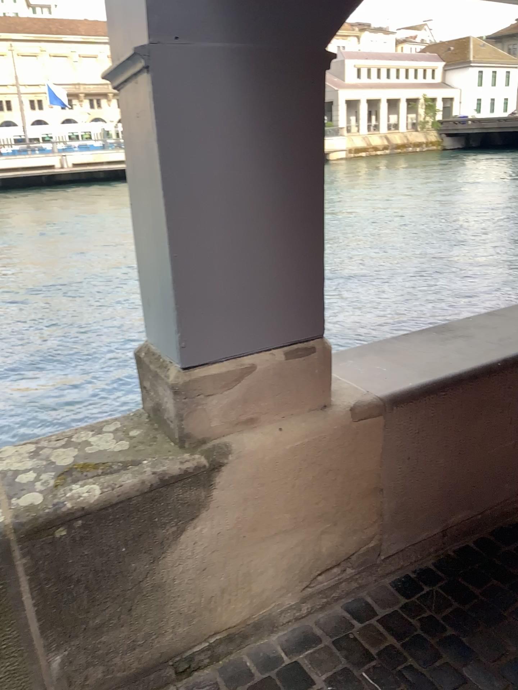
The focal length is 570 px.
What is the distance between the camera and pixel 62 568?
1394mm

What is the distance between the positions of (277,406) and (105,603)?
2.27 feet

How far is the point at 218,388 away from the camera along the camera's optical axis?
61.6 inches

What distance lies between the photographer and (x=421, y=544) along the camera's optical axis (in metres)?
2.07

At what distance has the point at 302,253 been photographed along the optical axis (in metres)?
1.60

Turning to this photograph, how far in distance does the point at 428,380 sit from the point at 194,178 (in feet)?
3.37

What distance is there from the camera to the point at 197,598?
164 cm

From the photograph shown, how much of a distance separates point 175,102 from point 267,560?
4.28 ft

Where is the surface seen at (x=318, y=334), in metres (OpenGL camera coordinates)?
(0.18, 0.01, -1.69)

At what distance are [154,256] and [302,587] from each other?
3.75 ft

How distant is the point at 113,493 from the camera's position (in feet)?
4.69

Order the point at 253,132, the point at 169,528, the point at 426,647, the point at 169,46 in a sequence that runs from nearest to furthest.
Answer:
the point at 169,46, the point at 253,132, the point at 169,528, the point at 426,647

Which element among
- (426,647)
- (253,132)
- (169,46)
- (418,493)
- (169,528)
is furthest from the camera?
(418,493)

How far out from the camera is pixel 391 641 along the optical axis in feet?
5.71

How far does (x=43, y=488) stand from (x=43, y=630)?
0.36 m

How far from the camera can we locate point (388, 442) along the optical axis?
1.84 m

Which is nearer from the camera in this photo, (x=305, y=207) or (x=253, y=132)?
(x=253, y=132)

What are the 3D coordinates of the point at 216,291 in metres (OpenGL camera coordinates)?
(-0.11, 0.12, -1.50)

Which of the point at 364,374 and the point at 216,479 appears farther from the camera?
the point at 364,374

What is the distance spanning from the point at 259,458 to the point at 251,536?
25 cm

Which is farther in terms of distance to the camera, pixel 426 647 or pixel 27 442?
pixel 426 647

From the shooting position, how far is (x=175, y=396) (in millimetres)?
1546

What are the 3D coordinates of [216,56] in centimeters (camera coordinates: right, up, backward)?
(-10, 65, -133)
